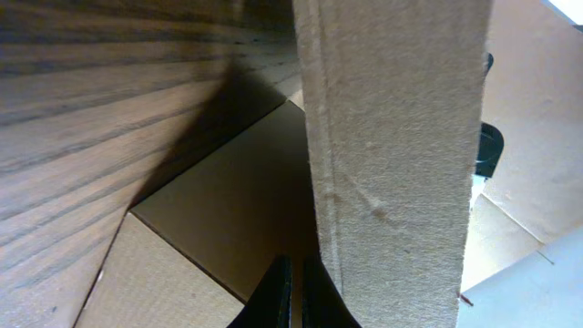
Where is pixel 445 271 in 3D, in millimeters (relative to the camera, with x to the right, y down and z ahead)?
(45, 32, 87)

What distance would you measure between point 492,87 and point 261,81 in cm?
76.6

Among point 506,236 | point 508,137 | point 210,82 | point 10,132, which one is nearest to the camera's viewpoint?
point 10,132

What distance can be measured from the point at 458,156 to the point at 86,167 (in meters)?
0.088

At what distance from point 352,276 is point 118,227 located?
0.093 meters

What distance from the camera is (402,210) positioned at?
3.13 inches

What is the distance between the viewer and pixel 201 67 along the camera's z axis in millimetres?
86

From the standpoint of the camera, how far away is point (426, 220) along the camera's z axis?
80 mm

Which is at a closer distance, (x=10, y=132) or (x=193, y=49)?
(x=10, y=132)

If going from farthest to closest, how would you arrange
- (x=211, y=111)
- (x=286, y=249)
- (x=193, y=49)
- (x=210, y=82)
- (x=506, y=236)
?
(x=506, y=236) > (x=286, y=249) > (x=211, y=111) > (x=210, y=82) > (x=193, y=49)

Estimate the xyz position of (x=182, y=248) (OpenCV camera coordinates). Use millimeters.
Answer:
(-43, 33, 115)

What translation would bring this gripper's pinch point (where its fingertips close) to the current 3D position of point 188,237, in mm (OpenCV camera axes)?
(-42, -4, 24)

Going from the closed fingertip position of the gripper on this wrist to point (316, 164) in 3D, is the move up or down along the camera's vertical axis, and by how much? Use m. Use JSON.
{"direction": "up", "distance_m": 0.034}

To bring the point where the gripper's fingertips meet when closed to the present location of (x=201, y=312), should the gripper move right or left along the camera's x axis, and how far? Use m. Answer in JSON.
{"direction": "left", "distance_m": 0.039}

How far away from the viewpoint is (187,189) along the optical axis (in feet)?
0.444

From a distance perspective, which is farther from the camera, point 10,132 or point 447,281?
point 447,281

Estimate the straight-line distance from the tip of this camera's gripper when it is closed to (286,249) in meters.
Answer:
0.048

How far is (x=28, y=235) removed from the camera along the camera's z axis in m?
0.068

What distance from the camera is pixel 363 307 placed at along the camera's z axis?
10.3cm

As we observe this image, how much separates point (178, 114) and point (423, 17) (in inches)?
2.87

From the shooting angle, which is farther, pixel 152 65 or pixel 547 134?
pixel 547 134

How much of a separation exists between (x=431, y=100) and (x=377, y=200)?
2.9 cm

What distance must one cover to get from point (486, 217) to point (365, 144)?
3.024 ft

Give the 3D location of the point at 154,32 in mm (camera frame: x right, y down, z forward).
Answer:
(-27, -26, 58)

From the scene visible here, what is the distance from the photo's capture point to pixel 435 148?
0.069 m

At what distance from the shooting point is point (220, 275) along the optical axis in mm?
116

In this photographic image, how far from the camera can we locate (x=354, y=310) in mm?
105
